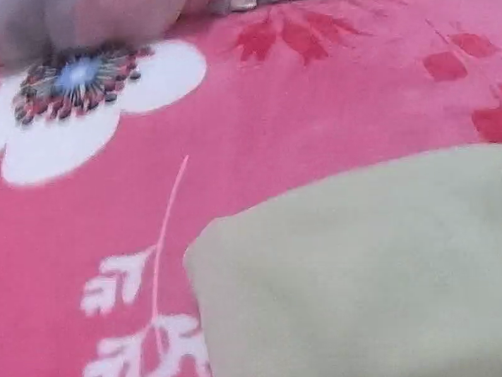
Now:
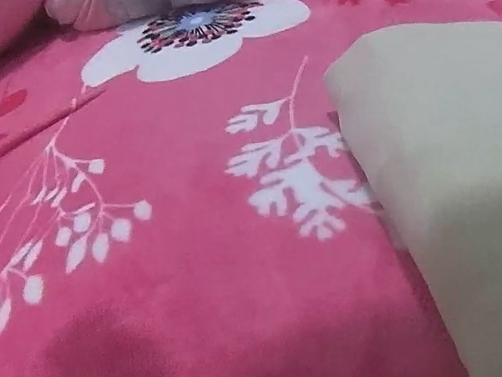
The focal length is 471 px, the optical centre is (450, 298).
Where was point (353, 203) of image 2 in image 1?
out of view
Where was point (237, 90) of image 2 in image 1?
[98, 223]
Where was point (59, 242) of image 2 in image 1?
out of view
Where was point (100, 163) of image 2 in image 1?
out of view
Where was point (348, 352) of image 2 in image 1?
out of view
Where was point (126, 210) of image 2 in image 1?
out of view
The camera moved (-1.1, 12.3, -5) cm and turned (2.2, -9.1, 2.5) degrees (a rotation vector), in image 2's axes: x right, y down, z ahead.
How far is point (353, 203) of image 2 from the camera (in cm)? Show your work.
Same point in image 1: out of view, so can't triangulate
Estimated depth ≈ 22.4 cm
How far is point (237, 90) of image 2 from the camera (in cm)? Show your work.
Same point in image 1: (98, 223)
Lens distortion: too large to triangulate
Estimated depth ≈ 28.8 cm
